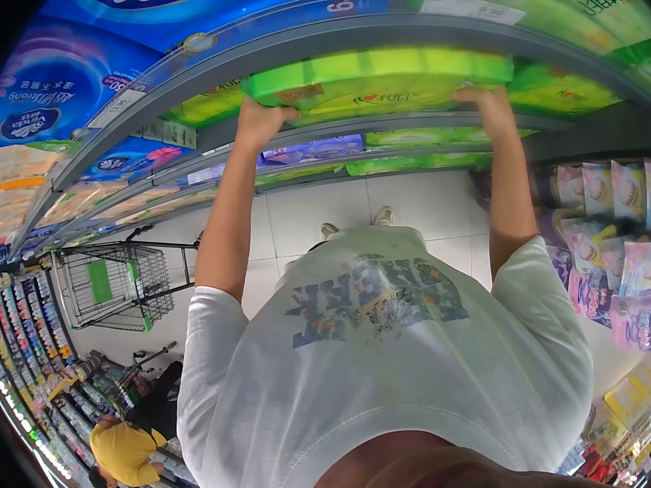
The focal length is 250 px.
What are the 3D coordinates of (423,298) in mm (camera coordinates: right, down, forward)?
(102, 57, 246)

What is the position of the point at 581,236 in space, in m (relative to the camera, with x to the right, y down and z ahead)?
(0.647, -0.021, 0.383)

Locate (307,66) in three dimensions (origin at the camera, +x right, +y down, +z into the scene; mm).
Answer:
(-24, -194, 224)

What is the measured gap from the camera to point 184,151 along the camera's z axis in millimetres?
525

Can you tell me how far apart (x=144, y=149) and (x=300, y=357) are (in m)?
0.528

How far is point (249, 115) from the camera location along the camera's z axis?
0.965 feet

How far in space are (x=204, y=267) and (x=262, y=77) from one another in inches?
9.70

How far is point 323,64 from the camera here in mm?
222

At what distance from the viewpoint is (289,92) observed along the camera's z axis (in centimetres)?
24.7

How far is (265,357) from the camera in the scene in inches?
8.73

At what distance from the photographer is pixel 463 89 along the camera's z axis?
0.261 m

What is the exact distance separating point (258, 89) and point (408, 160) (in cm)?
92.2

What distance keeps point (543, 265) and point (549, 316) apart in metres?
0.097

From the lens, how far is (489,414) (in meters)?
0.125

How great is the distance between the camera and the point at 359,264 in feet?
1.064

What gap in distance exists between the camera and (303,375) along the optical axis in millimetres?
197
